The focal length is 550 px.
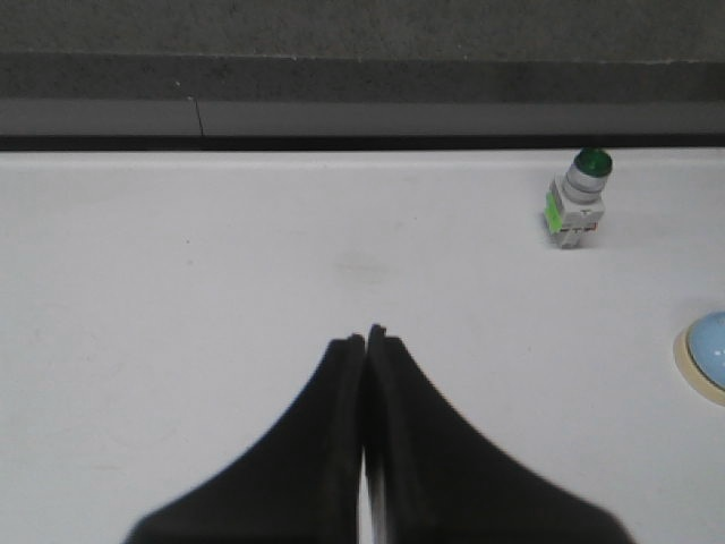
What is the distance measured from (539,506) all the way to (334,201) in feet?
1.344

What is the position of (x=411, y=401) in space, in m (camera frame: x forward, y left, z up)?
(0.090, -0.008, -0.025)

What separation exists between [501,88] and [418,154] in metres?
0.092

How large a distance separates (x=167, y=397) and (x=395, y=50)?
0.972ft

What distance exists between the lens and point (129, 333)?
14.76 inches

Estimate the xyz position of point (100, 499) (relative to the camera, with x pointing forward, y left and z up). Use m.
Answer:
(0.312, 0.147, -0.141)

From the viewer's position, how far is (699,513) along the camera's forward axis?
1.060 feet

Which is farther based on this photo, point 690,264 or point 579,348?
point 690,264

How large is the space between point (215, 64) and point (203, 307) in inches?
7.05

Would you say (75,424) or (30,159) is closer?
(75,424)

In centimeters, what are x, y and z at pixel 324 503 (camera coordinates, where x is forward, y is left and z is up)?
(6.1, 0.4, -2.8)

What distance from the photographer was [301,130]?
486 millimetres

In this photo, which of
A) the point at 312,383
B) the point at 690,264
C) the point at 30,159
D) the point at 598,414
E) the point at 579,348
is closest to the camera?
the point at 312,383

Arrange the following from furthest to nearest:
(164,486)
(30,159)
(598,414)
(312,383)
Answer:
(30,159) → (598,414) → (164,486) → (312,383)

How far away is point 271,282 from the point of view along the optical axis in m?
0.409

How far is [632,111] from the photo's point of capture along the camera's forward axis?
0.478 m

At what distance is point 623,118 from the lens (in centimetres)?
48.6

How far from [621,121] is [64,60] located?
45.0 centimetres

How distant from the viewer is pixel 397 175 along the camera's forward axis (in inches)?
19.10

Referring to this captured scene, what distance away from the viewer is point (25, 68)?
40.5 cm

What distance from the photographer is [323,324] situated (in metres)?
0.391

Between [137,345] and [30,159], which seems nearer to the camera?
[137,345]

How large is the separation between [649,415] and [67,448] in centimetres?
35.9
